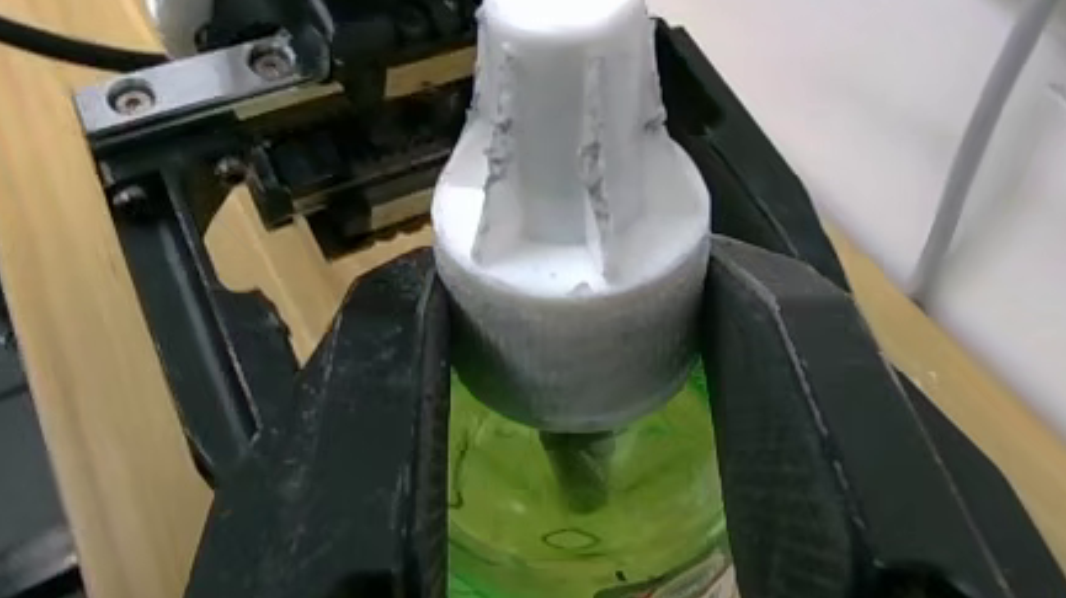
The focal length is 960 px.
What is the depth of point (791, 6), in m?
0.370
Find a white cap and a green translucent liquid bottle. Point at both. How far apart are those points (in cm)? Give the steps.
White cap: pixel (569, 200), depth ≈ 8.4 cm
Green translucent liquid bottle: pixel (592, 562), depth ≈ 10.4 cm
Offset in the image plane ≈ 4.0 cm
Depth offset = 10.4 − 8.4 = 2.0 cm
Distance = √(offset in the image plane² + depth offset²) = √(4.0² + 2.0²) = 4.5 cm
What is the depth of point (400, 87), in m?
0.143
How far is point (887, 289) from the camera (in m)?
0.364
